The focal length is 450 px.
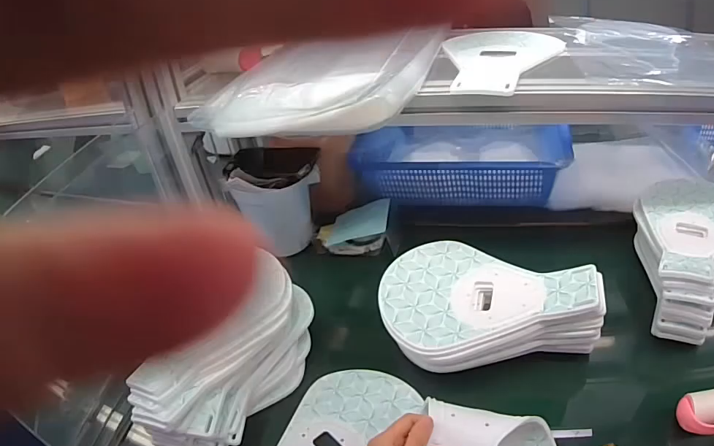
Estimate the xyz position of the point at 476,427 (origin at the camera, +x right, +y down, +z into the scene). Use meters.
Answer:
(0.107, 0.207, 0.401)

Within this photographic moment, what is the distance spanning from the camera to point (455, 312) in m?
0.51

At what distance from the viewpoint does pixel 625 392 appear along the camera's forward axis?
46.9cm

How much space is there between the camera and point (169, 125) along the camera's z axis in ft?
2.03

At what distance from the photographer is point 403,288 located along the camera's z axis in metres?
0.55

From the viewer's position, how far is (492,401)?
0.51 m

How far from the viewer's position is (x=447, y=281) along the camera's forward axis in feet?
1.80

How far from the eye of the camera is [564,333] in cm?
46.8

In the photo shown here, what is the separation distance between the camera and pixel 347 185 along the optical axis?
84.2 centimetres

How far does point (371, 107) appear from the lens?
1.435 ft

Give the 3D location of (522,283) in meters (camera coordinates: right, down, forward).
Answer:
(0.196, 0.077, 0.514)

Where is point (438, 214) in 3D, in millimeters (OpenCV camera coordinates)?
(142, -14, 778)
